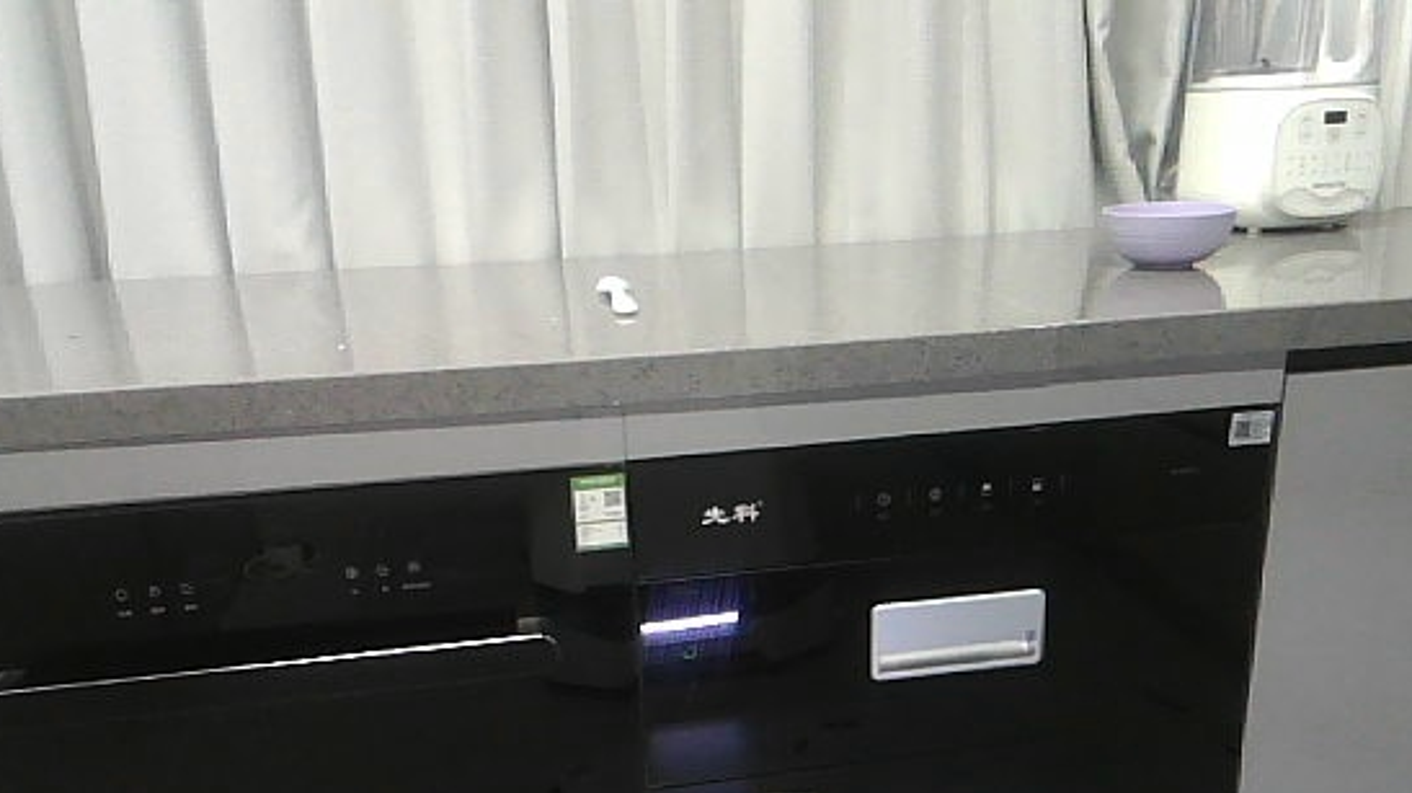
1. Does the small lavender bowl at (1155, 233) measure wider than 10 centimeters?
no
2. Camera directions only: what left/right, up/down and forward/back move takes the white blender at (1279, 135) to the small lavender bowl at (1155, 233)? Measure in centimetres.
left 20.8 centimeters, then down 16.6 centimeters, then back 21.0 centimeters
